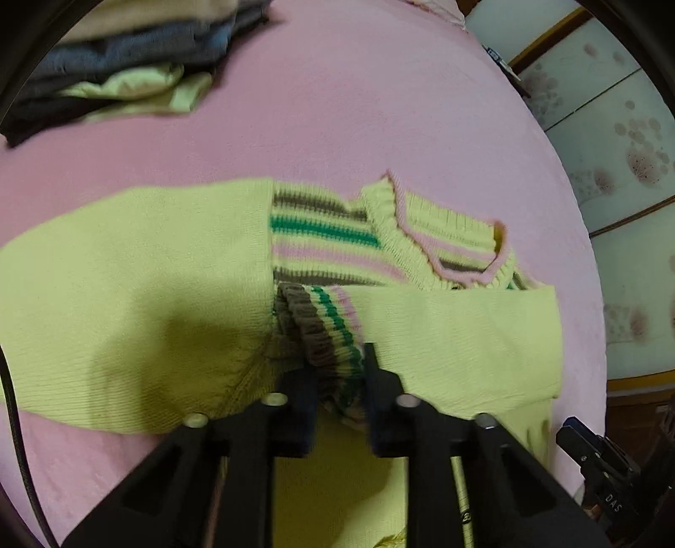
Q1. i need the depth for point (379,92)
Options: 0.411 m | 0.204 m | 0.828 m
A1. 0.204 m

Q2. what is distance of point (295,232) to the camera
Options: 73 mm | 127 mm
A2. 127 mm

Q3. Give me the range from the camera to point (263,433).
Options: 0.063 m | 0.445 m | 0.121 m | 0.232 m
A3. 0.063 m

